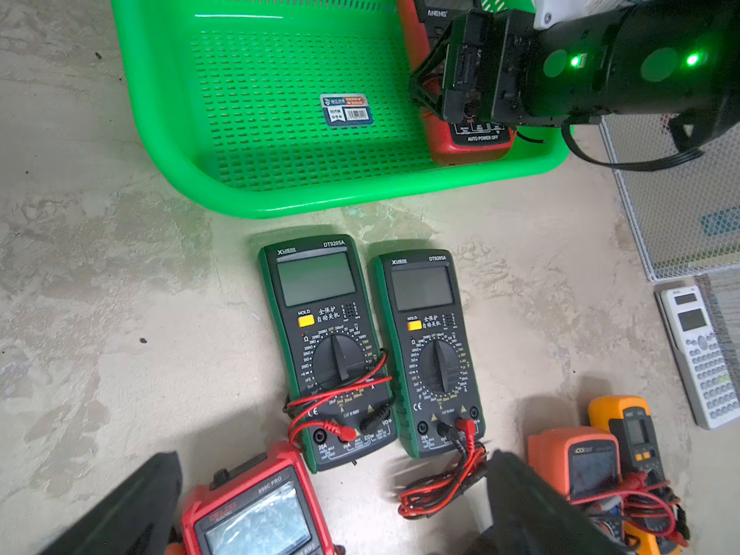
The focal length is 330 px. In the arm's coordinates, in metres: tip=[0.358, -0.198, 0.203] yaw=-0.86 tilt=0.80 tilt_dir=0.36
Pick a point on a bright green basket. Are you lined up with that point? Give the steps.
Bright green basket: pixel (232, 67)
Where the gripper would land if lowered straight down: (263, 415)
Error right in the image: about -0.047 m
Error up in the image: about 0.290 m
Image right, in the arm's axes = (cos(yaw), sin(yaw)) = (cos(-0.86), sin(-0.86)) = (0.652, -0.758)
Image up, in the arm's axes = (-sin(yaw), cos(yaw)) = (0.758, 0.652)
Move = error right * image right + error up * image up = -0.047 * (0.652, -0.758) + 0.290 * (0.758, 0.652) = (0.189, 0.225) m
Target = tip + move = (0.358, -0.198) + (0.189, 0.225) = (0.547, 0.027) m
Length of the move = sqrt(0.189^2 + 0.225^2) = 0.294 m
Lined up (within 0.02 m)? 0.294 >= 0.02, so no
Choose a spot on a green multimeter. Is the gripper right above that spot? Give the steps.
Green multimeter: pixel (434, 384)
Where the gripper would land if lowered straight down: (263, 415)
Error right in the image: about 0.140 m
Error up in the image: about 0.022 m
Image right, in the arm's axes = (cos(yaw), sin(yaw)) = (cos(-0.86), sin(-0.86)) = (0.652, -0.758)
Image up, in the arm's axes = (-sin(yaw), cos(yaw)) = (0.758, 0.652)
Move = error right * image right + error up * image up = 0.140 * (0.652, -0.758) + 0.022 * (0.758, 0.652) = (0.108, -0.092) m
Target = tip + move = (0.358, -0.198) + (0.108, -0.092) = (0.466, -0.290) m
Length of the move = sqrt(0.108^2 + (-0.092)^2) = 0.142 m
Lined up (within 0.02 m)? 0.142 >= 0.02, so no
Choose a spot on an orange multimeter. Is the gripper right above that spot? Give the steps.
Orange multimeter: pixel (619, 414)
Where the gripper would land if lowered straight down: (263, 415)
Error right in the image: about 0.344 m
Error up in the image: about -0.007 m
Image right, in the arm's axes = (cos(yaw), sin(yaw)) = (cos(-0.86), sin(-0.86)) = (0.652, -0.758)
Image up, in the arm's axes = (-sin(yaw), cos(yaw)) = (0.758, 0.652)
Move = error right * image right + error up * image up = 0.344 * (0.652, -0.758) + (-0.007) * (0.758, 0.652) = (0.219, -0.265) m
Target = tip + move = (0.358, -0.198) + (0.219, -0.265) = (0.577, -0.463) m
Length of the move = sqrt(0.219^2 + (-0.265)^2) = 0.344 m
Lined up (within 0.02 m)? 0.344 >= 0.02, so no
